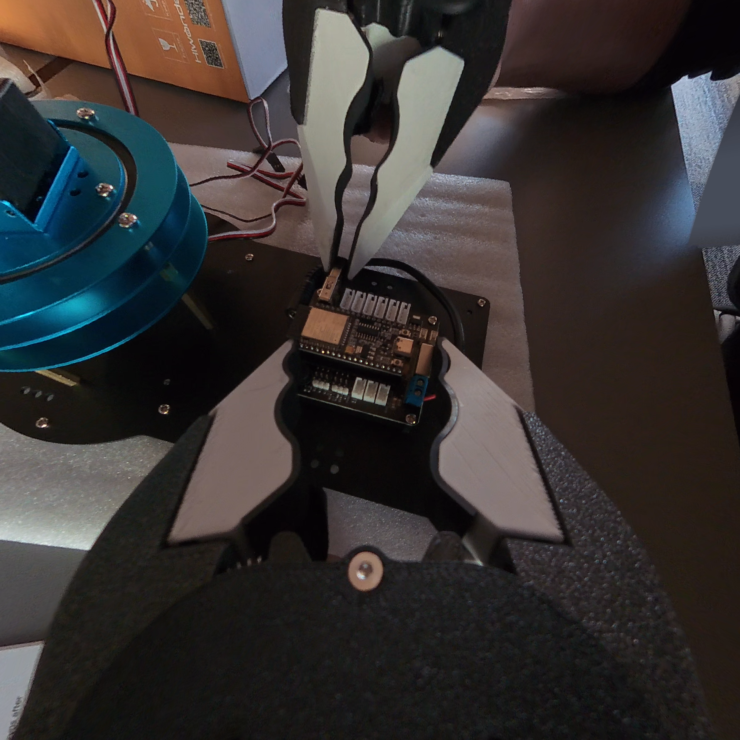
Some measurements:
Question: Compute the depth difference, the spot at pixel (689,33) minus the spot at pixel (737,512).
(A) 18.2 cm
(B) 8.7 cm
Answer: (B) 8.7 cm

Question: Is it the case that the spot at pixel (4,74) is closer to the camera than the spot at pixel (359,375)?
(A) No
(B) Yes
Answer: (A) No

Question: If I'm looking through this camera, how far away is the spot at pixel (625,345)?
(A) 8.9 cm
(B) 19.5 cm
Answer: (B) 19.5 cm

